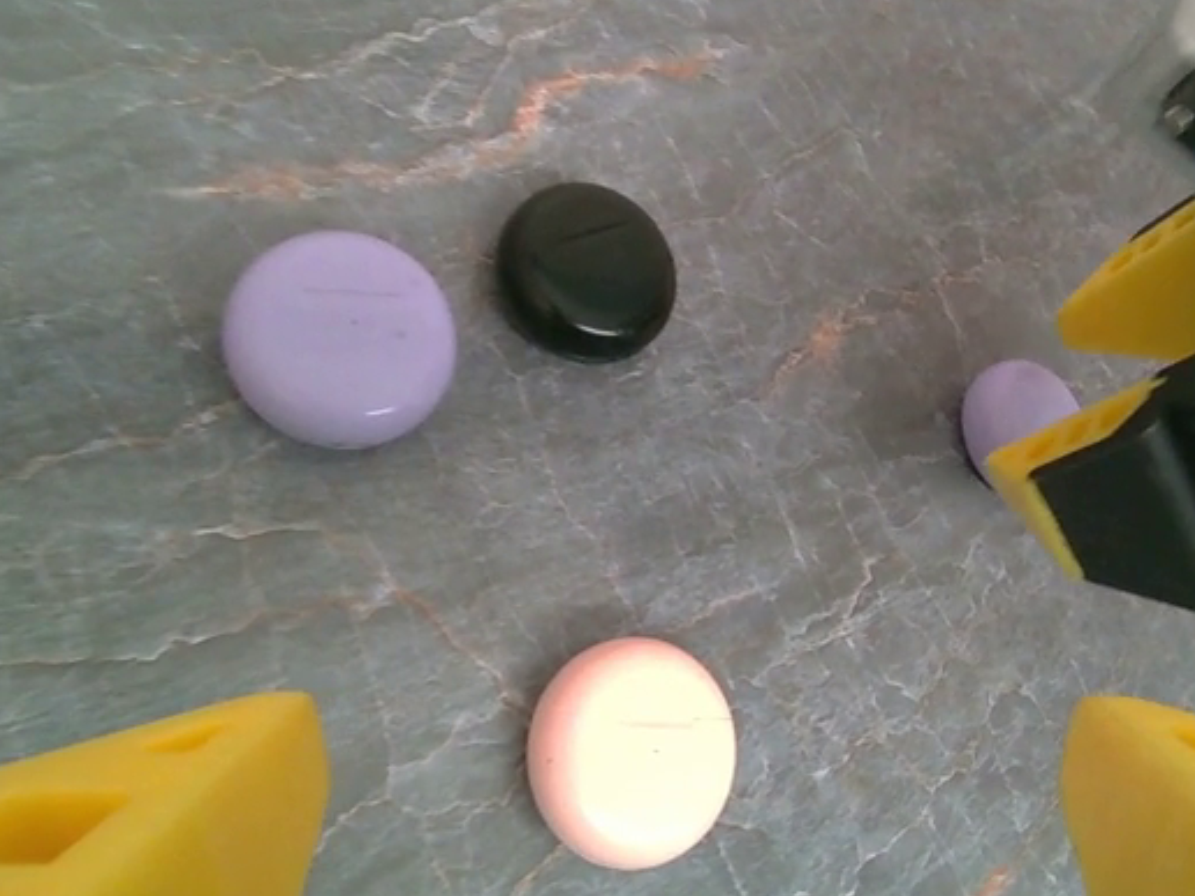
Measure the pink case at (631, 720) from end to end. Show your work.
Real span: about 4.9 cm
Edge pixels: (631, 637), (631, 869)
Apparent span = 869 - 637 = 232 px
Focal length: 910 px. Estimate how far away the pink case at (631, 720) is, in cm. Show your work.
Distance = focal length * real span / apparent span = 910 * 4.9 / 232 = 19.2 cm
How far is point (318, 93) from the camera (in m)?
0.23
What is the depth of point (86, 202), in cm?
19.6
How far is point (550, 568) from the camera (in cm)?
22.3
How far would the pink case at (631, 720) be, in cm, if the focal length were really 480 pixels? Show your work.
Distance = focal length * real span / apparent span = 480 * 4.9 / 232 = 10.1 cm
